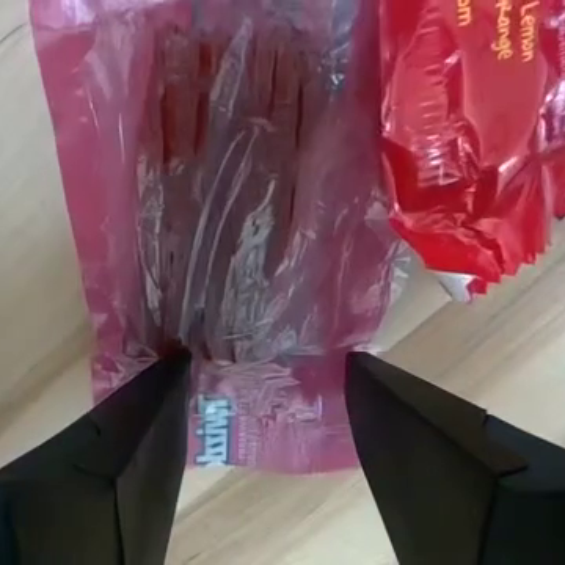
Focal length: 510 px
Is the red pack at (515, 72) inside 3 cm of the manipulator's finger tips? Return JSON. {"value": false}
